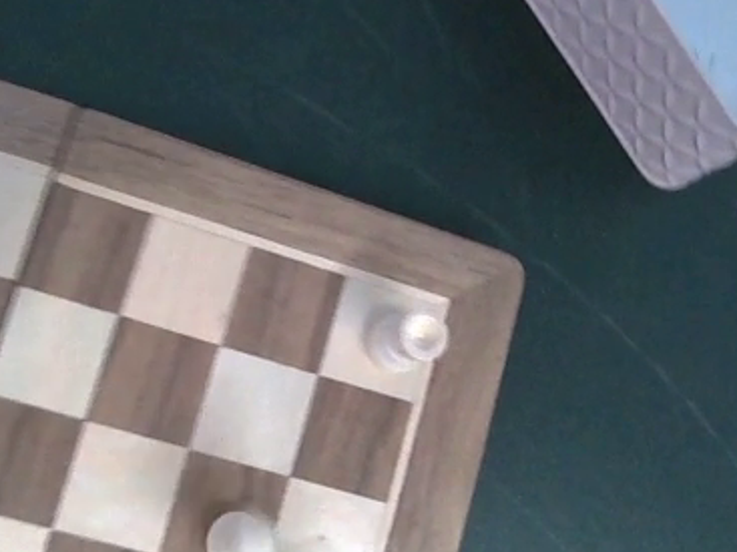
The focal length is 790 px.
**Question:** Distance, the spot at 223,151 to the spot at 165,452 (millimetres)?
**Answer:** Somewhere around 101 mm.

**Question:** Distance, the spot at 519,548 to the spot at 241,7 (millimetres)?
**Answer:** Somewhere around 204 mm.

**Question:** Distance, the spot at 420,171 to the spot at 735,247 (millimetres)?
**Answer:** Somewhere around 124 mm.

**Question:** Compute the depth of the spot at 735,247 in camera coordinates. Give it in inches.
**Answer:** The depth is 11.9 in.

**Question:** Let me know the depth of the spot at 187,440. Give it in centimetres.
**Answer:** Estimated at 21.7 cm.

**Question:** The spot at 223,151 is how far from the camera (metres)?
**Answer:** It's roughly 0.260 m from the lens.

